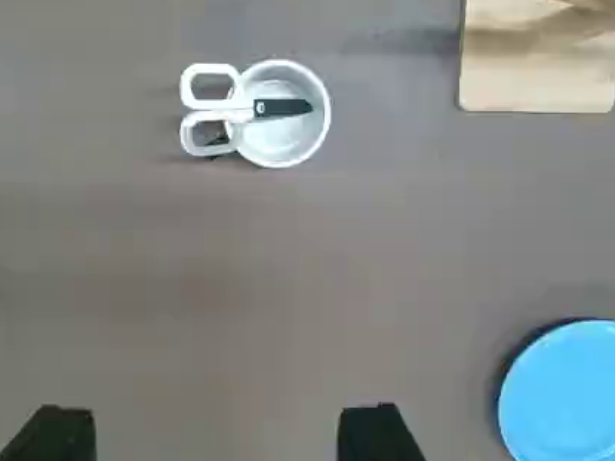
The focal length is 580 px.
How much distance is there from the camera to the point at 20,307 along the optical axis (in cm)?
61.5

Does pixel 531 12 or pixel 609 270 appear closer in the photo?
pixel 531 12

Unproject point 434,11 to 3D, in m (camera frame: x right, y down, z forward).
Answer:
(0.127, -0.221, 0.592)

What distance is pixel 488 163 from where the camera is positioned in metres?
0.623

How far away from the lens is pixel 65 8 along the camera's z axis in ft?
1.853

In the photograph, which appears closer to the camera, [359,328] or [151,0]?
[151,0]

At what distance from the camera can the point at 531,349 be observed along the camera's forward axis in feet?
2.103

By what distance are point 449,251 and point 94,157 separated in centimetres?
39.5

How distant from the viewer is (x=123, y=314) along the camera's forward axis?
24.58 inches

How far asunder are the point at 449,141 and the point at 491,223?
0.100 meters

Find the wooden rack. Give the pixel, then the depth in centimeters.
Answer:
[544, 21], 58.6 centimeters

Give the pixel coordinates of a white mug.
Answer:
(297,141)

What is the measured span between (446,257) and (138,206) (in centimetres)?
33.8

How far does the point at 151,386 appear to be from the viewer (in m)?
0.642

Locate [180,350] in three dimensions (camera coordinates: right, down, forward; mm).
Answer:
(-145, 136, 636)

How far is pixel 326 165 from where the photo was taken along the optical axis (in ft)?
2.007

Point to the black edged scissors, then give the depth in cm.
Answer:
(212,110), 48.7 cm

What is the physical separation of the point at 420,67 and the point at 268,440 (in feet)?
1.466

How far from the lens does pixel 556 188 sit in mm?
632

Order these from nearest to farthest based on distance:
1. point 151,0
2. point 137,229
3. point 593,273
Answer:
point 151,0
point 137,229
point 593,273

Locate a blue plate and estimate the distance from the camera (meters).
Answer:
(590, 403), 0.671 meters
